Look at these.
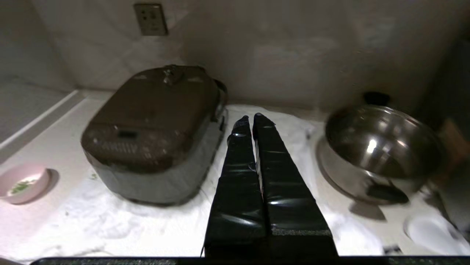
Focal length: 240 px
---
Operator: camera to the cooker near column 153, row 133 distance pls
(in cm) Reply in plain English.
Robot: 46.3 cm or so.
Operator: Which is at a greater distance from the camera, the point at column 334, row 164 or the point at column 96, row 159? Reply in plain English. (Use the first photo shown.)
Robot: The point at column 334, row 164 is more distant.
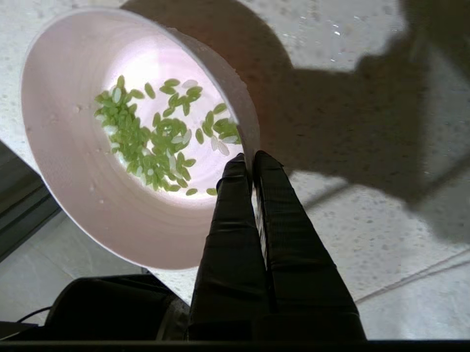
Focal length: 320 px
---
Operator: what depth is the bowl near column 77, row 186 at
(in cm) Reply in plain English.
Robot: About 18.0 cm from the camera.
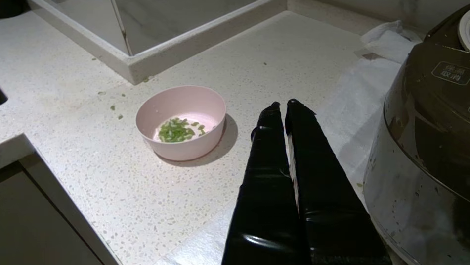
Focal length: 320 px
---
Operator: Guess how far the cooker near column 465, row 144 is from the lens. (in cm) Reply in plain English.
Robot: 16.5 cm, roughly.
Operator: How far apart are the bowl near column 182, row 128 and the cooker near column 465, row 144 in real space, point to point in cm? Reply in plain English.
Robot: I'd say 35.8 cm.
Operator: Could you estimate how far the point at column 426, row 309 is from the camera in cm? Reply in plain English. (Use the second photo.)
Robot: Approximately 19.6 cm.
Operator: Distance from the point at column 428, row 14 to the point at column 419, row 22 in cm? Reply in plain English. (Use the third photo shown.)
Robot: Somewhere around 2.2 cm.
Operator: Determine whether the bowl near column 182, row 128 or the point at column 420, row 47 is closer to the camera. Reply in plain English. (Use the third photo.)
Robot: That's the point at column 420, row 47.
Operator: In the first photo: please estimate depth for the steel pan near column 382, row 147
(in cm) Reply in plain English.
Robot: Roughly 61.9 cm from the viewpoint.
